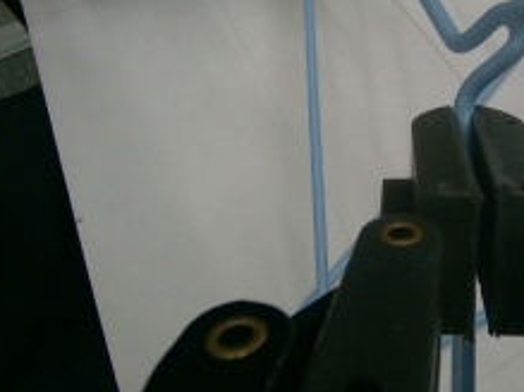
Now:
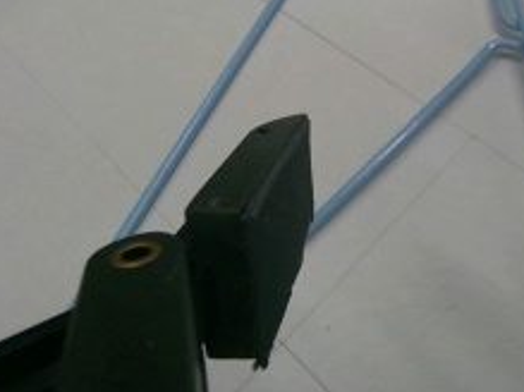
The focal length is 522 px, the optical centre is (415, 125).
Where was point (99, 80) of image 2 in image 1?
[328, 125]
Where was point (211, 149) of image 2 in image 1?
hidden
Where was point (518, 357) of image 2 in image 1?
out of view
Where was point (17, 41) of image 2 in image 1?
[267, 68]
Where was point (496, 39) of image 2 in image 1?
out of view
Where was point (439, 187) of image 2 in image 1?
out of view
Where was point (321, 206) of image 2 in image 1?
hidden
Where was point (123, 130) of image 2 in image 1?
[343, 178]
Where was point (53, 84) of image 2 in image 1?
[292, 117]
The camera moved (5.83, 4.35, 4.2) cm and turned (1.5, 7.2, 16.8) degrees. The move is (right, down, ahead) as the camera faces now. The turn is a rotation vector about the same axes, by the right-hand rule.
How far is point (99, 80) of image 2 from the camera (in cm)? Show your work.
In image 1: (328, 125)
Lens distortion: small
Without the rotation = (328, 125) rotated by (-1.5, -7.2, -16.8) degrees = (265, 174)
Disparity in x = 265 - 99 = 166 px
Pixels from centre = 265 - 415 = -150 px
Depth = (focal length · move right - pixels from centre · move ahead) / disparity = (522 · 5.83 - (-150) · 4.2) / 166 = (3043.26 - (-630)) / 166 = 3673.26 / 166 = 22.1 cm
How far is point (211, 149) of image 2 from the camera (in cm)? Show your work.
In image 1: hidden, so can't triangulate
Depth ≈ 19.4 cm
